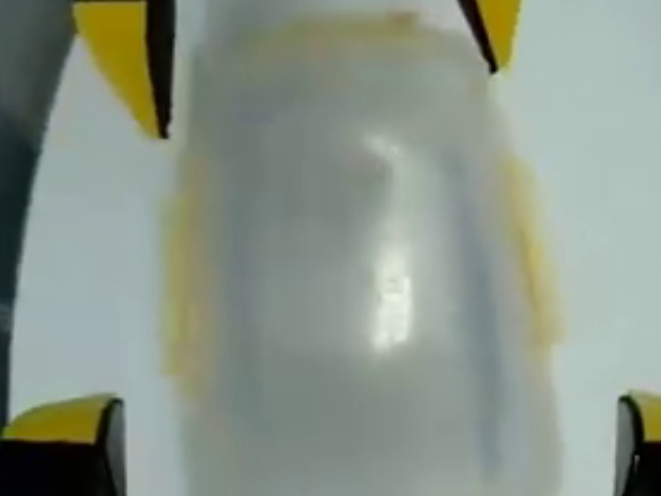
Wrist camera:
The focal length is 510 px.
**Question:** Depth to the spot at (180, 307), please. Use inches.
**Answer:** about 8.9 inches

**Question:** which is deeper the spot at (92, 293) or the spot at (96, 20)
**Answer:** the spot at (92, 293)

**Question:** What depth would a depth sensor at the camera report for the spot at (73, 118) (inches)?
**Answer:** about 10.1 inches

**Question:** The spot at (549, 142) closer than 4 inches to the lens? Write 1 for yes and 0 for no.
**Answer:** 0

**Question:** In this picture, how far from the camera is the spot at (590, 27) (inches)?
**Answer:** about 9.6 inches

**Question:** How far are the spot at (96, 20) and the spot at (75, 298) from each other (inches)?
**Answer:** about 6.3 inches

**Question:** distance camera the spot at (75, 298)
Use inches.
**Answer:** about 9.1 inches

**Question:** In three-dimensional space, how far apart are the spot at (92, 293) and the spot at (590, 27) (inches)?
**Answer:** about 12.0 inches

